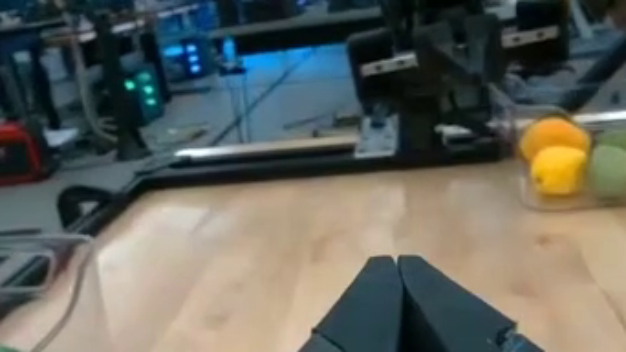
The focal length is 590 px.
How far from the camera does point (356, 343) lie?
0.235ft

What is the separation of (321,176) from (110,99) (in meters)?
3.79

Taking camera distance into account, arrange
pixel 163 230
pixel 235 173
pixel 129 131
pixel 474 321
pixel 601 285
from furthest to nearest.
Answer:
1. pixel 129 131
2. pixel 235 173
3. pixel 163 230
4. pixel 601 285
5. pixel 474 321

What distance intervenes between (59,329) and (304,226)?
1.021 feet

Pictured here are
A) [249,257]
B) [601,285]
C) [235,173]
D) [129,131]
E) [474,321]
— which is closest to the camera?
[474,321]

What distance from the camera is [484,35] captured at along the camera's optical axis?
48.6cm

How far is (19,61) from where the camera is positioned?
4606 mm

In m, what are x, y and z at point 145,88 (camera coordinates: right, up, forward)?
(-1.288, 0.671, 4.681)

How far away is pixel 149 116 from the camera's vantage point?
15.408 ft

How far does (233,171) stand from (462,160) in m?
0.30

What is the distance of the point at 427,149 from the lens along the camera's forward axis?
74.3cm

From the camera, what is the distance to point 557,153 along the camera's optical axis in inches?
22.87

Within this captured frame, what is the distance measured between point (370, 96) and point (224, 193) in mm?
288

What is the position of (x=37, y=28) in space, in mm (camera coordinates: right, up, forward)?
(-1885, 1010, 4185)

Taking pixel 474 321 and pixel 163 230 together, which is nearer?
pixel 474 321

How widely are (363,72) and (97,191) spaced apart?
0.38 metres

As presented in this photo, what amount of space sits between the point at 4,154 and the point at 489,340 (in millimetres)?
4569

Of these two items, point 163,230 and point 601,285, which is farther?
point 163,230

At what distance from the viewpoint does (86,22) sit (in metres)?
4.40

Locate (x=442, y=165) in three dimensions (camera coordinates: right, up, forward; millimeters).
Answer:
(160, 12, 727)

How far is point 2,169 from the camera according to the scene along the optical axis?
415.5 centimetres

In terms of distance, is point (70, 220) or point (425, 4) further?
point (70, 220)

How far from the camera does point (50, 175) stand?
13.651 feet
